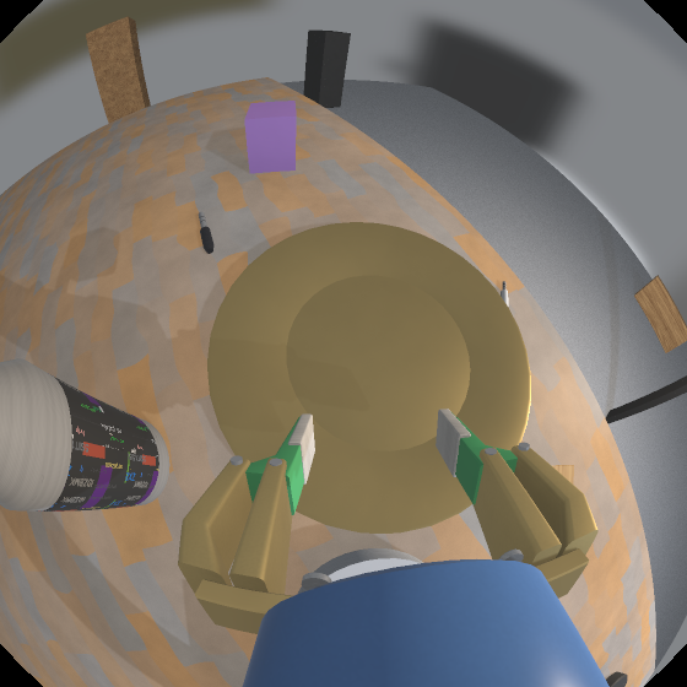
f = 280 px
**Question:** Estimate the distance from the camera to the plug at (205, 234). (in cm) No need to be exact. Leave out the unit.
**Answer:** 22

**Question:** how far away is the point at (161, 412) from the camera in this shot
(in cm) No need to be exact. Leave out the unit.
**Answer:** 16

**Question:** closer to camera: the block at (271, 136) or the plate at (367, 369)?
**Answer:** plate

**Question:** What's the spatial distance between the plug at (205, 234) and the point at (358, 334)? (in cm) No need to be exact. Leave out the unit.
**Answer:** 16

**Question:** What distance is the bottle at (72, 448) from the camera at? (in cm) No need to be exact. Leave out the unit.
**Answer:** 7

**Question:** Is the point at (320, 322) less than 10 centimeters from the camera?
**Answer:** nope

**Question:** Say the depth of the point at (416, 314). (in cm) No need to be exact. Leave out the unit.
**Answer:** 22

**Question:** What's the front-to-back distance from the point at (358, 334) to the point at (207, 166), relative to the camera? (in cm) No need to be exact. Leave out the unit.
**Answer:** 9

